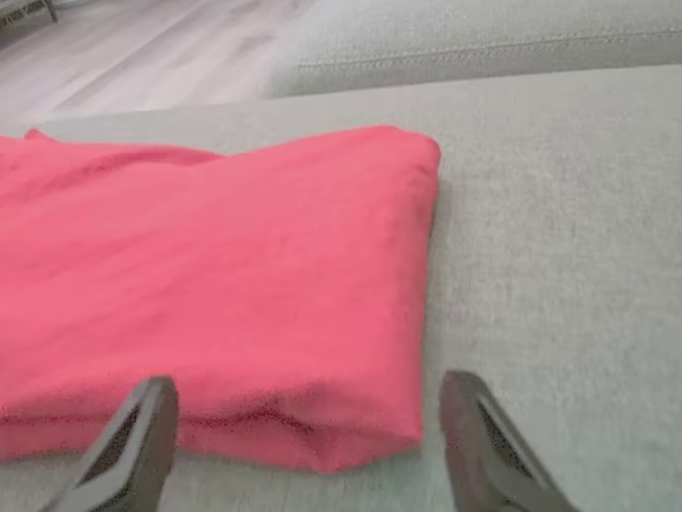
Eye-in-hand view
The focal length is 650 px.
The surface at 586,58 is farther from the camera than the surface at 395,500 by 43.7cm.
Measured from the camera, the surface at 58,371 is 17.7cm away.
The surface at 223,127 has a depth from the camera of 39.4cm.
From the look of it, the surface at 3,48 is 276.0cm from the camera.
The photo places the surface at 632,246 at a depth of 22.7cm.
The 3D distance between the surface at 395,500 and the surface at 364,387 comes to 3.1cm.
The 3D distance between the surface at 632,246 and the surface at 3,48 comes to 307.9cm.
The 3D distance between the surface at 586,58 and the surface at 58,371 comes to 54.7cm.
